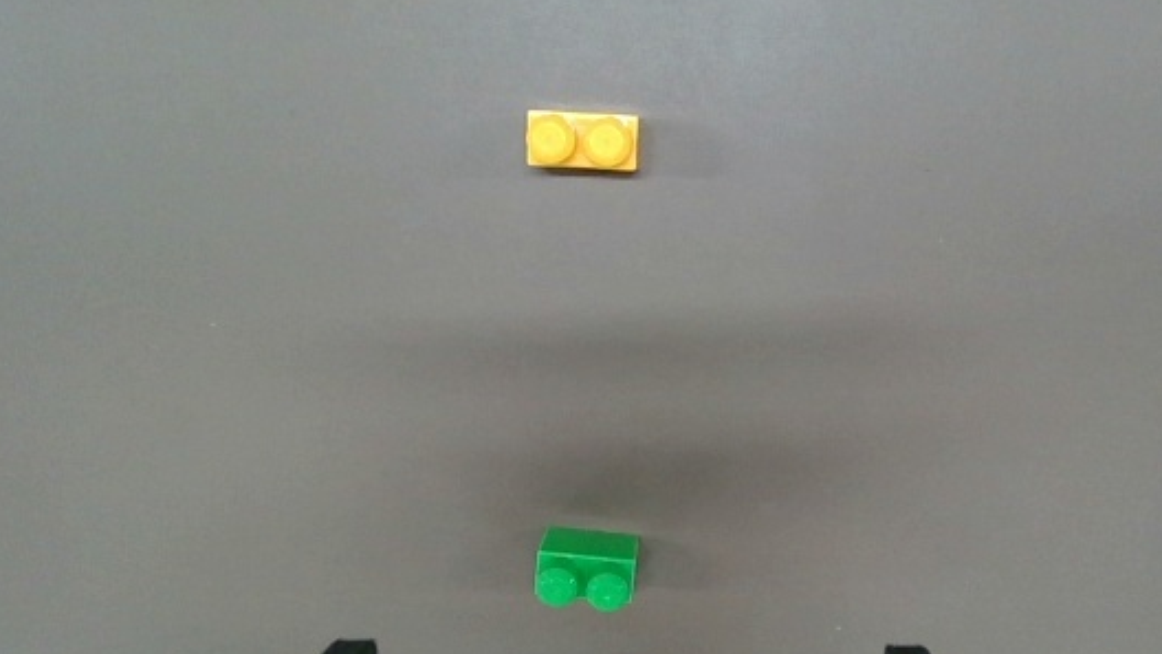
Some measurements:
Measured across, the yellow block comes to 3.1 centimeters.
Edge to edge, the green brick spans 6.1 centimeters.
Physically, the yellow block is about 6.1 centimeters in length.
